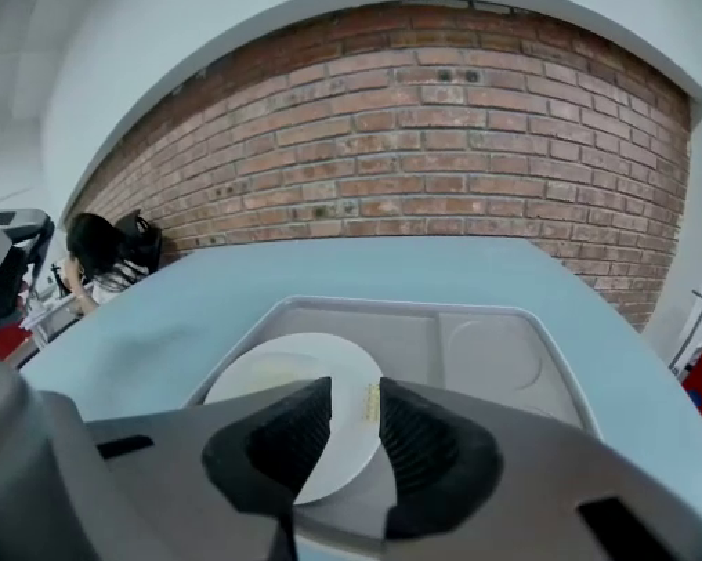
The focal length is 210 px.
Between the plate near (282, 366) and point (318, 274), which is at greater depth? Answer in a sentence. Answer: Ranking the plate near (282, 366) and point (318, 274) by depth, the farther comes out as point (318, 274).
Point (248, 206) or point (476, 167), which one's closer? Answer in a sentence. Answer: Between point (476, 167) and point (248, 206), the lens is nearest to point (476, 167).
In the actual world, point (335, 91) is how far from the plate near (282, 366)? Tell me briefly. Answer: Straight-line distance, point (335, 91) to the plate near (282, 366): 67.1 centimeters.
Can you tell me which is farther away, point (373, 213) or point (411, 329)? Answer in a sentence. Answer: Checking point (373, 213) against point (411, 329), the farther from the camera turns out to be point (373, 213).
Under 80 centimeters from the camera, point (335, 91)? Answer: yes
Tell me the distance from the viewpoint to point (539, 243). Answer in a sentence. Answer: The camera is separated from point (539, 243) by 50.4 centimeters.
